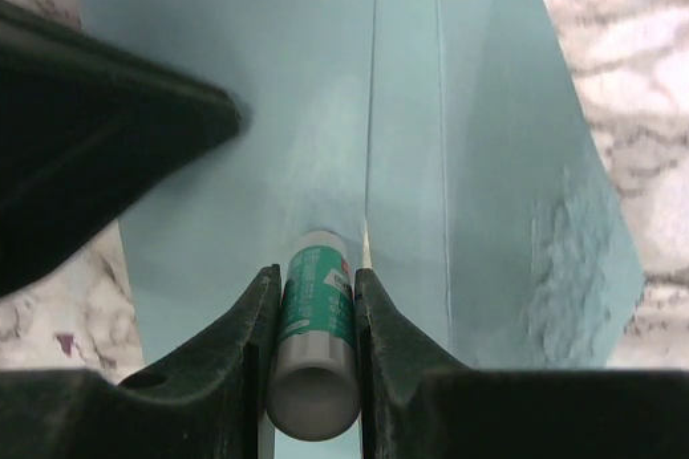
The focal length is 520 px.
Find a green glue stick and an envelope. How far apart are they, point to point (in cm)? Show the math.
Green glue stick: at (312, 388), depth ≈ 10.1 cm
Envelope: at (377, 33), depth ≈ 15.7 cm
Offset across the image ≈ 9.0 cm
Depth offset = 15.7 - 10.1 = 5.6 cm
Distance = √(offset across the image² + depth offset²) = √(9.0² + 5.6²) = 10.6 cm
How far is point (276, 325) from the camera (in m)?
0.120
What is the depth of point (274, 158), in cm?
16.8
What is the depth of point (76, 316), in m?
0.188
